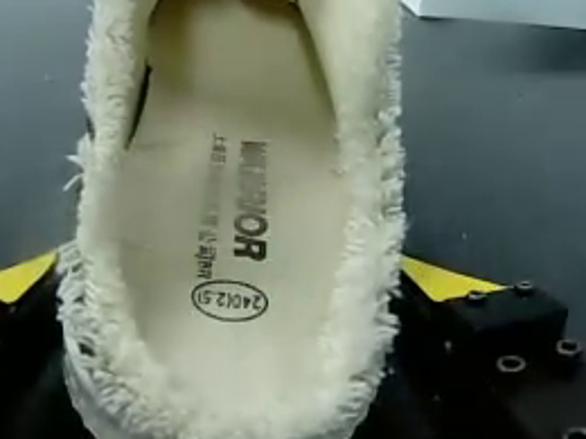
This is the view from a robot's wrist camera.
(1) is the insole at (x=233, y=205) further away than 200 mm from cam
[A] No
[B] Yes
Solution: [A]
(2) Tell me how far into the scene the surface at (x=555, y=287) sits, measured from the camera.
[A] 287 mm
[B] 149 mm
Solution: [B]
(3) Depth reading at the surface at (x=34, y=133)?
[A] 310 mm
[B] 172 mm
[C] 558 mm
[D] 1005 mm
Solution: [B]
